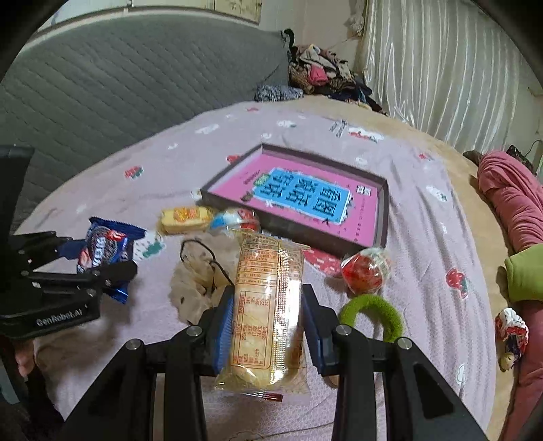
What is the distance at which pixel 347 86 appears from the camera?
1.385 meters

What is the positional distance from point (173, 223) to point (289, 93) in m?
1.277

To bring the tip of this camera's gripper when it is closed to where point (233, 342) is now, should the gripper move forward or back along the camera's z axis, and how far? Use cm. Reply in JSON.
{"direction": "back", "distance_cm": 3.7}

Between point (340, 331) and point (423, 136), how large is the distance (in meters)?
1.432

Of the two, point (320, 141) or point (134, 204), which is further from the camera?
point (320, 141)

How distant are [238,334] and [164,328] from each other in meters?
0.144

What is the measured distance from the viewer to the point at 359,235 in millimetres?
309

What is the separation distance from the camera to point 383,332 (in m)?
0.189

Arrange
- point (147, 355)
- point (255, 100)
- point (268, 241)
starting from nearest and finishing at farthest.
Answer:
point (147, 355) → point (268, 241) → point (255, 100)

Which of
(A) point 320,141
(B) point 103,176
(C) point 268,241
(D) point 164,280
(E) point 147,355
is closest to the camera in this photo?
(E) point 147,355

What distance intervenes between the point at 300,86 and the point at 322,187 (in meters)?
1.520

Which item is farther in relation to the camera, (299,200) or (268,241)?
(299,200)

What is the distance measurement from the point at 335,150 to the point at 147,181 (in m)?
0.472

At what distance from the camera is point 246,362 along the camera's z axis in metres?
0.086

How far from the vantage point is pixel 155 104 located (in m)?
0.594

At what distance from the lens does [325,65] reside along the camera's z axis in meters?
1.341

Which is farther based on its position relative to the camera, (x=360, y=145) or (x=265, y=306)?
(x=360, y=145)

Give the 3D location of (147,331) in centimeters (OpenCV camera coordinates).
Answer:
(-13.3, 10.2, 18.2)

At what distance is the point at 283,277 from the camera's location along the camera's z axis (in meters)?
0.113

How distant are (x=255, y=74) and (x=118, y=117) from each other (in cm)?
92.0

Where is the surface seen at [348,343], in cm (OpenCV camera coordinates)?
(2.9, 3.9, 6.6)

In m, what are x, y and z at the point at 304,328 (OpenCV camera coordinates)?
(0.017, 0.044, 0.093)

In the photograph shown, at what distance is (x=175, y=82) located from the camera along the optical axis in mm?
624

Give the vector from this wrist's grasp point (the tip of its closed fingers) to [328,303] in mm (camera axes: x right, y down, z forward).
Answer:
(66, 39, 95)

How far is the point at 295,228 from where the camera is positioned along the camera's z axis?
291 mm

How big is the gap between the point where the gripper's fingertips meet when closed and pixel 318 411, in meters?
0.132

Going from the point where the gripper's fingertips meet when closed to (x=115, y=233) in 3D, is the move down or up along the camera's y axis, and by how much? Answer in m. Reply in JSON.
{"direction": "up", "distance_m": 0.040}
